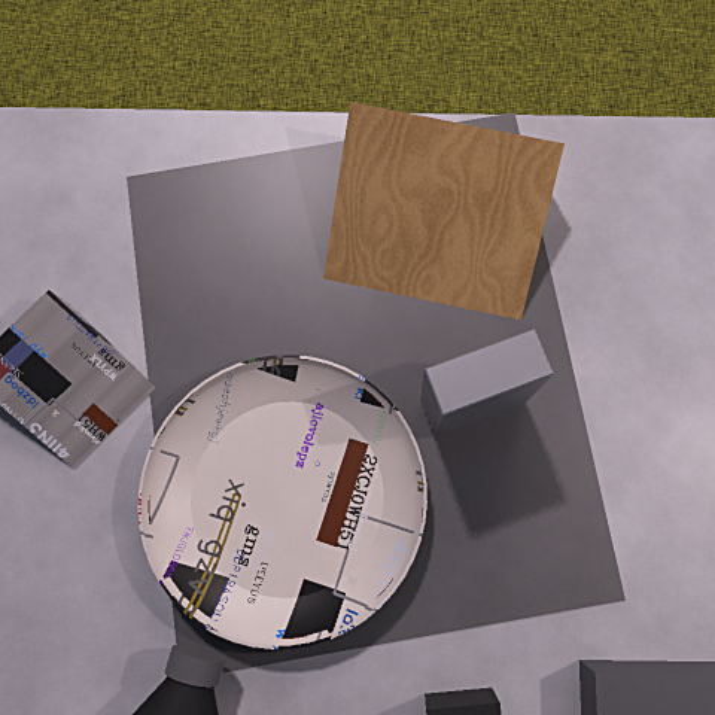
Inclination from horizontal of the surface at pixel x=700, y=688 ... 0 degrees
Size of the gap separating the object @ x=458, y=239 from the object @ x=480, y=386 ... 0.030 meters
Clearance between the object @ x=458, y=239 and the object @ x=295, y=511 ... 0.060 meters
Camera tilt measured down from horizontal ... 77 degrees
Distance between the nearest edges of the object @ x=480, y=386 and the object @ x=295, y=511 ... 0.013 meters
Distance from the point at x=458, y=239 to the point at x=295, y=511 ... 0.192 meters
